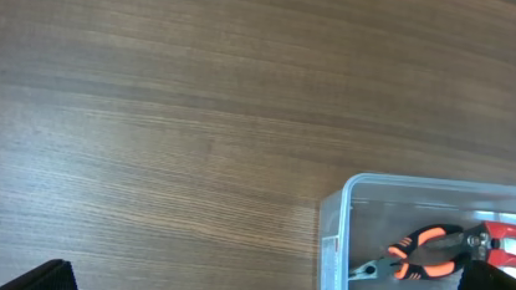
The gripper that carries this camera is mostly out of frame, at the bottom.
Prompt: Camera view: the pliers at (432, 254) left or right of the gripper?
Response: Right for the pliers at (432, 254).

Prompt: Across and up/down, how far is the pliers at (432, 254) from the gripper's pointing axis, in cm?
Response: You'd move 17.5 centimetres to the right and 23.8 centimetres down.

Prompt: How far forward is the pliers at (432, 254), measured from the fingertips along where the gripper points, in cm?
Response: 26.9 centimetres along the approach axis.

